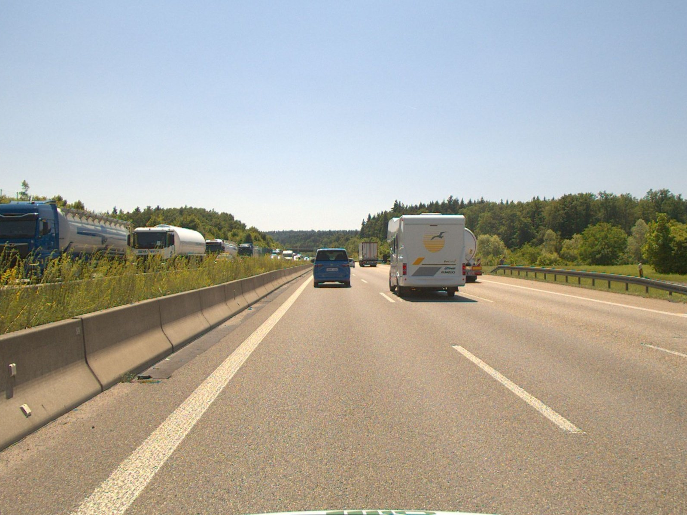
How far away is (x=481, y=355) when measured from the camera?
1073 centimetres

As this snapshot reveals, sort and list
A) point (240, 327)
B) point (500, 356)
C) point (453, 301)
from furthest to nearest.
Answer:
1. point (453, 301)
2. point (240, 327)
3. point (500, 356)

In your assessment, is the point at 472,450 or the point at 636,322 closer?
the point at 472,450

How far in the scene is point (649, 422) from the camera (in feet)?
21.3

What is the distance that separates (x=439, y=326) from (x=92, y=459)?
10.5m

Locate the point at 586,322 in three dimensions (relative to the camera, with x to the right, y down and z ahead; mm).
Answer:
(5588, 1428, 15963)

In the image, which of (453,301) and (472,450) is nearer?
(472,450)

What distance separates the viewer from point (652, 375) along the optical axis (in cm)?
895

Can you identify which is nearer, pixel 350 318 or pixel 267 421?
pixel 267 421

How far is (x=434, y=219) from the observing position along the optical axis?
78.5 ft

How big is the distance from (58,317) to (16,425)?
185 cm

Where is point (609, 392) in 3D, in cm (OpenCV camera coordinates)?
(301, 146, 787)

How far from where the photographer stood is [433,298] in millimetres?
24273

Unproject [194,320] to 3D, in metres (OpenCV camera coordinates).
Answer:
(-2.90, 1.16, 13.50)

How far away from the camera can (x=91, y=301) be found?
8568 mm

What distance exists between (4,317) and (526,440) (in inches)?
199

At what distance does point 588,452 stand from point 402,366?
4321 mm

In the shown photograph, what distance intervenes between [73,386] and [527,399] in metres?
4.71

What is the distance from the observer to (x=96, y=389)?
24.5ft

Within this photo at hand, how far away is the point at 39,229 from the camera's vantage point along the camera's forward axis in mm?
34491

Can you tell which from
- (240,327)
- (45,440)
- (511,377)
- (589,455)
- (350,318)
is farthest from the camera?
(350,318)

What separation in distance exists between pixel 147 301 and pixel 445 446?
6200mm

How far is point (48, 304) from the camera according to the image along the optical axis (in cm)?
751
